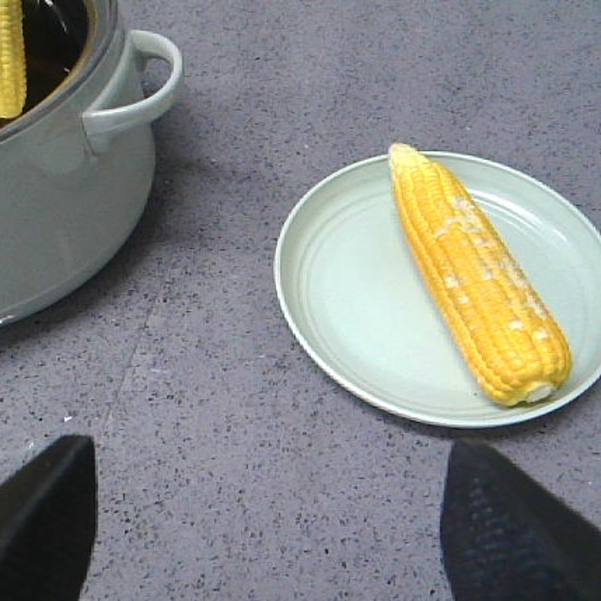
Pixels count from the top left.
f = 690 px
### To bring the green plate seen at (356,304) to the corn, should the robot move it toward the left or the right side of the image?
Right.

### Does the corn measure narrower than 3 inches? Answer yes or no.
Yes.

